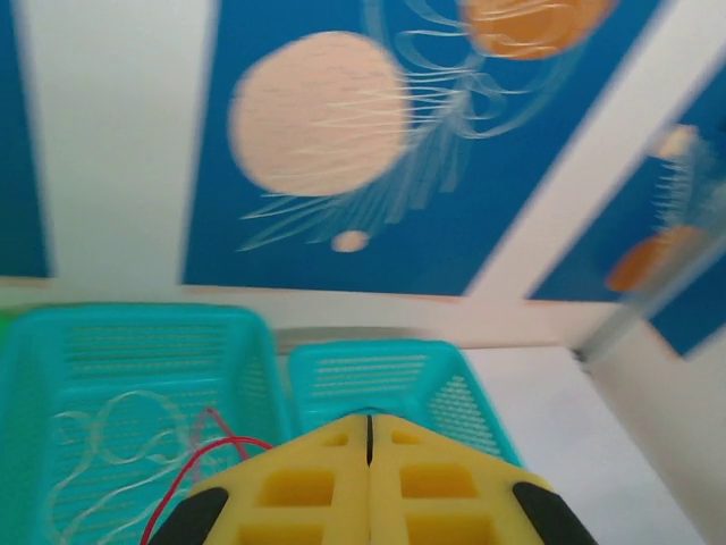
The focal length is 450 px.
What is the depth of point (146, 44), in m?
0.339
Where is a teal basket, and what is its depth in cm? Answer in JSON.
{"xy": [107, 385], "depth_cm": 52.0}
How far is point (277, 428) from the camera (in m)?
0.465
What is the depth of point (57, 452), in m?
0.456
